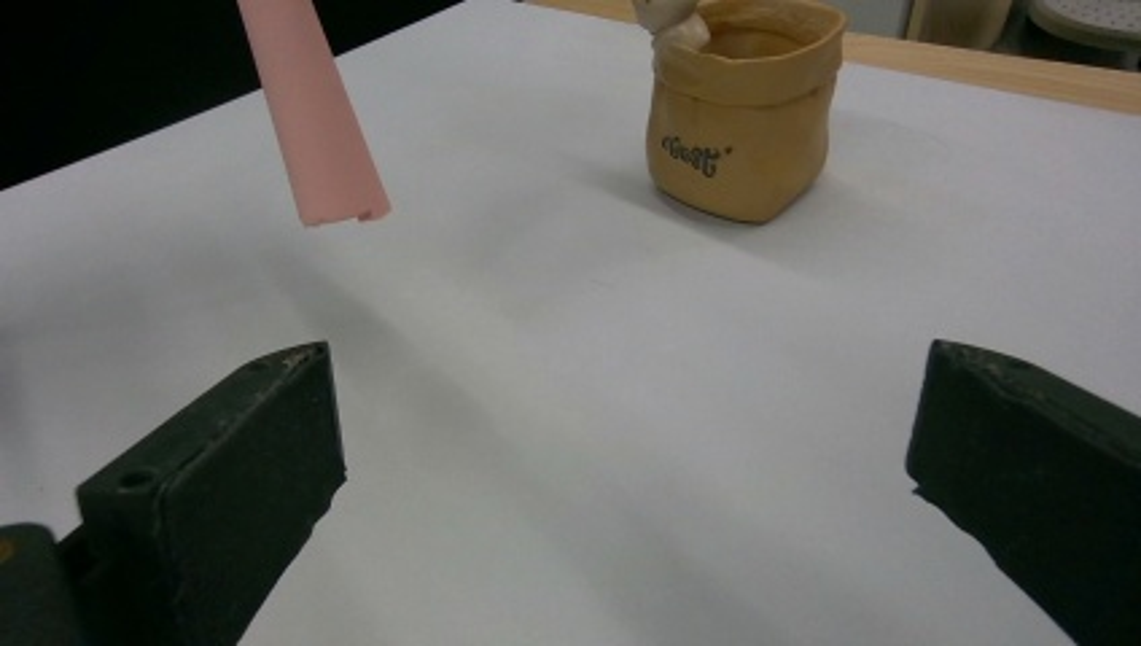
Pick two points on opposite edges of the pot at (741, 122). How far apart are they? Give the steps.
Real size ≈ 7.6 cm
Edges: (649, 111), (827, 111)
Size in the image = 827 - 649 = 178 px
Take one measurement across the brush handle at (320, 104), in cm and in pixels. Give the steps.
Real size ≈ 2.4 cm
Edges: (273, 121), (347, 96)
Size in the image = √((347 - 273)² + (121 - 96)²) = 78 px
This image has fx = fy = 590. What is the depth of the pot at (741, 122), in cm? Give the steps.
Depth = focal length · real size / size in the image = 590 · 7.6 / 178 = 25.2 cm
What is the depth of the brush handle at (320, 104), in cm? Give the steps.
Depth = focal length · real size / size in the image = 590 · 2.4 / 78 = 18.2 cm
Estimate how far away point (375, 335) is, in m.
0.259
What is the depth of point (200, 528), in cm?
6.2
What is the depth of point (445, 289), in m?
0.275
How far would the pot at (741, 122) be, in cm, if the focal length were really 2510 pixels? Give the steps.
Depth = focal length · real size / size in the image = 2510 · 7.6 / 178 = 107.2 cm
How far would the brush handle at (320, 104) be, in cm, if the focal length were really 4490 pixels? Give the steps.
Depth = focal length · real size / size in the image = 4490 · 2.4 / 78 = 138.2 cm
